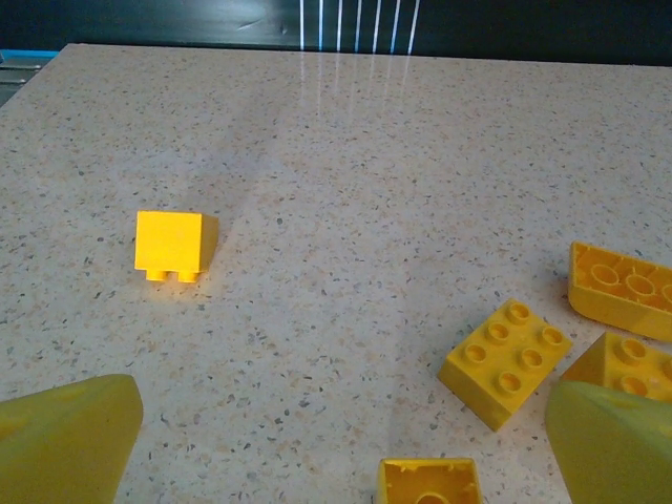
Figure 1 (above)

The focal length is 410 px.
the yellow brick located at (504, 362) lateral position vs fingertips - Right by 66 mm
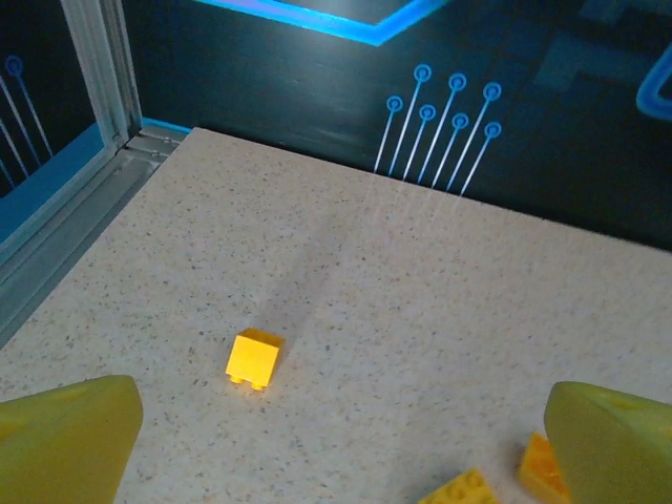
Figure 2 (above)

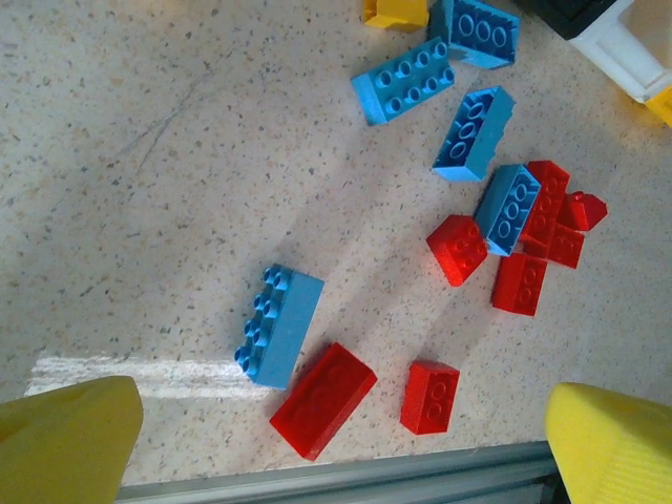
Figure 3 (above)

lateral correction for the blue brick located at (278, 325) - Left by 34 mm
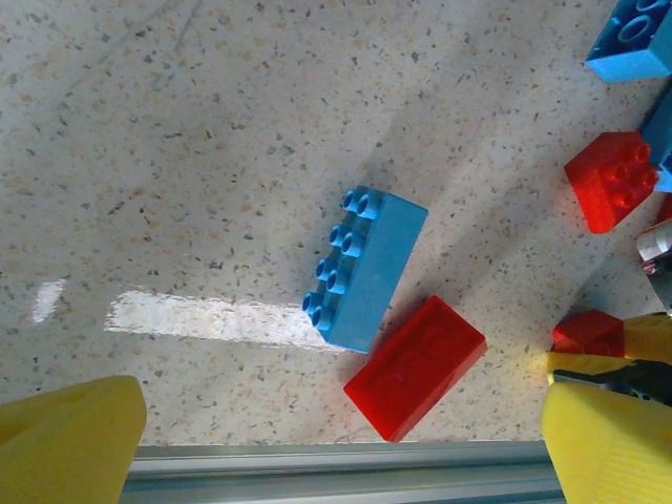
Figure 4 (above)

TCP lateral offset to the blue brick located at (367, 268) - Right by 10 mm
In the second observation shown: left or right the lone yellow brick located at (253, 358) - Left
